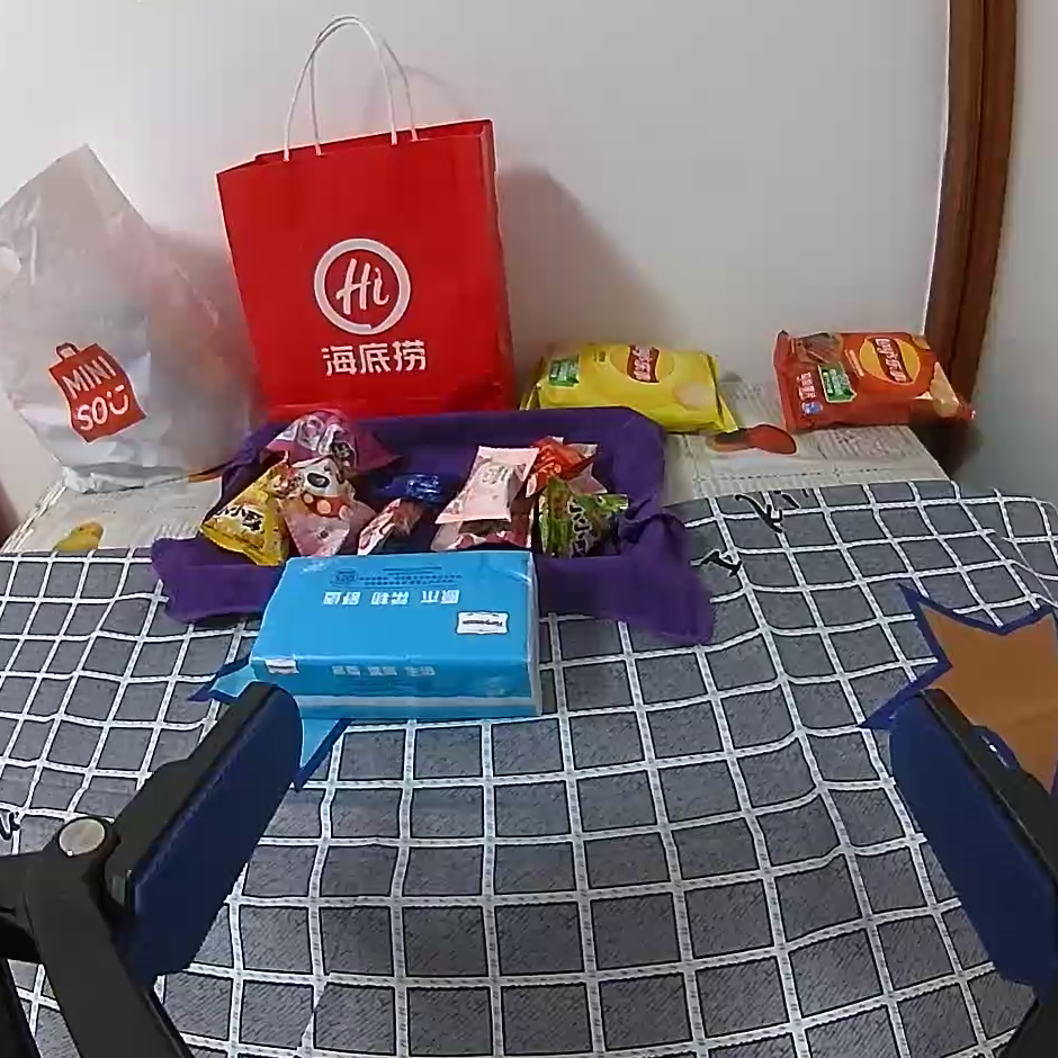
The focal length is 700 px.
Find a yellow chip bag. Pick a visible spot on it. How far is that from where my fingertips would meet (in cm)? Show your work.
Where the fingertips would meet: at (603, 683), depth ≈ 12.9 cm
Yellow chip bag: at (673, 389), depth ≈ 61.6 cm
Ahead = object depth − fingertip depth = 61.6 − 12.9 = 48.7 cm
Right of the fingertips ≈ 6.7 cm
Down from the fingertips ≈ -12.8 cm
Total distance = √(ahead² + right² + down²) = √(48.7² + 6.7² + (-12.8)²) = 50.8 cm
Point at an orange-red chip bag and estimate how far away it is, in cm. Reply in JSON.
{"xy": [836, 379], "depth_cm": 62.7}
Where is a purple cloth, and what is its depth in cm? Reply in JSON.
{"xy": [642, 577], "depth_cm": 41.9}
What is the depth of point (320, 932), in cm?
25.2
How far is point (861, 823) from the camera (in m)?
0.295
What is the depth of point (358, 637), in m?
0.343
